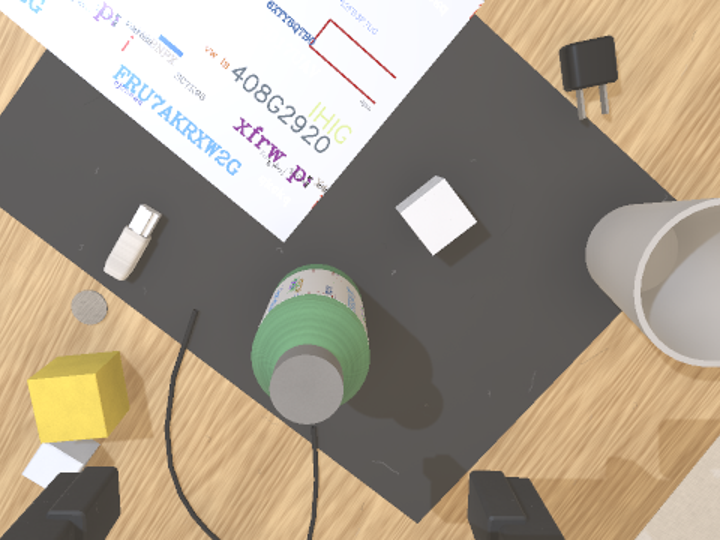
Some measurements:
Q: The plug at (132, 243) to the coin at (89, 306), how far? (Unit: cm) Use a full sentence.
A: The vector from the plug at (132, 243) to the coin at (89, 306) has a length of 5 cm.
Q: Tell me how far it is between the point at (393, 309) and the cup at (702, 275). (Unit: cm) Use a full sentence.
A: Measured point to point, the point at (393, 309) and the cup at (702, 275) are 17 cm apart.
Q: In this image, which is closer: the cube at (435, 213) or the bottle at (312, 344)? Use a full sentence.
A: Between the cube at (435, 213) and the bottle at (312, 344), the one that comes first in depth is the bottle.
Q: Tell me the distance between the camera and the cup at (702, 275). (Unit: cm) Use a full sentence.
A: The cup at (702, 275) is at a depth of 34 cm.
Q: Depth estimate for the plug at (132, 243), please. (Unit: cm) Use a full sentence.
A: The estimated depth of the plug at (132, 243) from the camera is 34 cm.
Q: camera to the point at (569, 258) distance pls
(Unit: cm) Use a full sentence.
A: The point at (569, 258) has a depth from the camera of 36 cm.
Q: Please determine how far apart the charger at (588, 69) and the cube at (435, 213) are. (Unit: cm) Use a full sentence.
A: The distance separating the charger at (588, 69) and the cube at (435, 213) is roughly 11 cm.
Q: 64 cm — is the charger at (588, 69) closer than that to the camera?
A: yep
